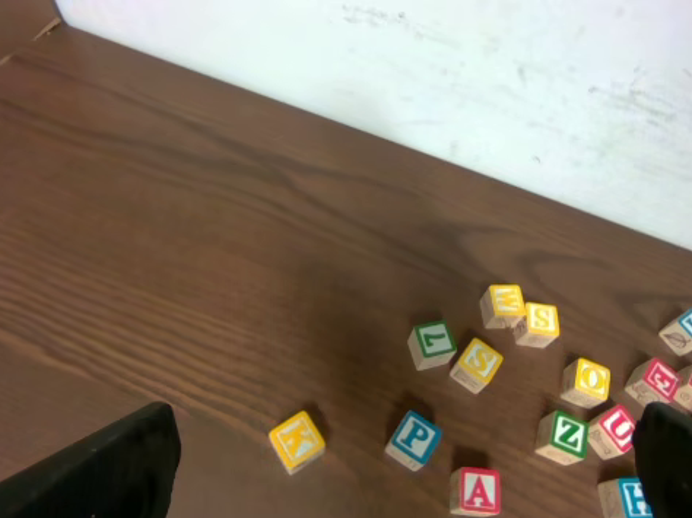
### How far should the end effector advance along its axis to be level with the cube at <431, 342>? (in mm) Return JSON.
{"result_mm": 256}

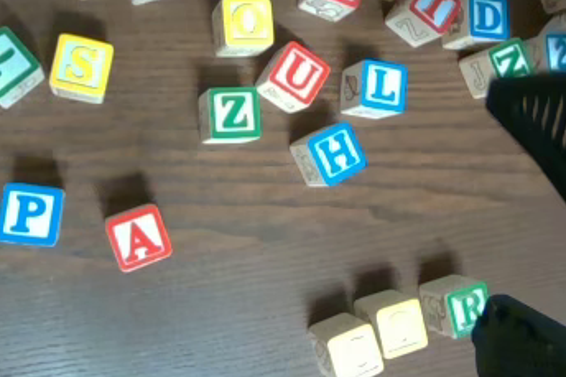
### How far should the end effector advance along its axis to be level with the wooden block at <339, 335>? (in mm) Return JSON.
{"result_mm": 159}

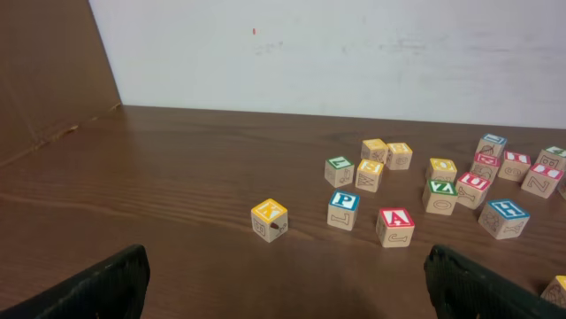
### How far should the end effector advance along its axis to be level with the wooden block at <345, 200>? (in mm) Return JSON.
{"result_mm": 206}

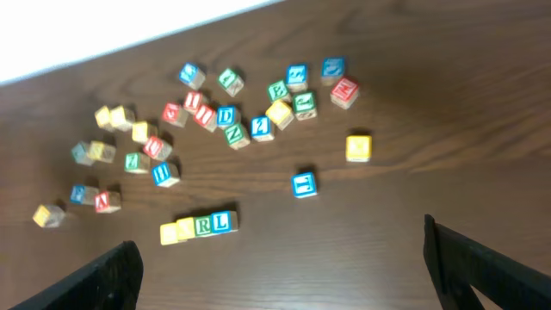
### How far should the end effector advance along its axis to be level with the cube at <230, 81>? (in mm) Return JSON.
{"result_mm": 407}

